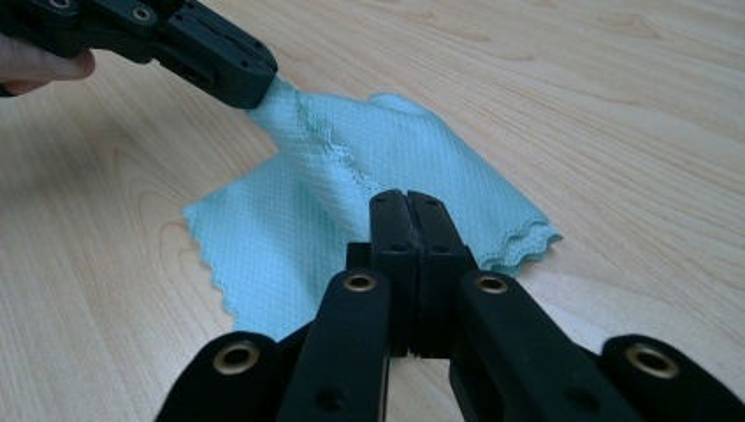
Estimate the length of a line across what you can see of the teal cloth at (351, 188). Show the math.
Physical size ~ 14.1 cm
Opposite edges: (192, 233), (475, 154)
Size in the image = sqrt((475 - 192)**2 + (233 - 154)**2) = 294 px
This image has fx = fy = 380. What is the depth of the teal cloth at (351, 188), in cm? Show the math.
Depth = focal length * physical size / size in the image = 380 * 14.1 / 294 = 18.2 cm
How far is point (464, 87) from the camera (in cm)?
22.8
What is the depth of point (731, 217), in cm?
16.1
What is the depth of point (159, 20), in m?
0.136
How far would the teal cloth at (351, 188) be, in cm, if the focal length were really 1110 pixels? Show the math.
Depth = focal length * physical size / size in the image = 1110 * 14.1 / 294 = 53.2 cm
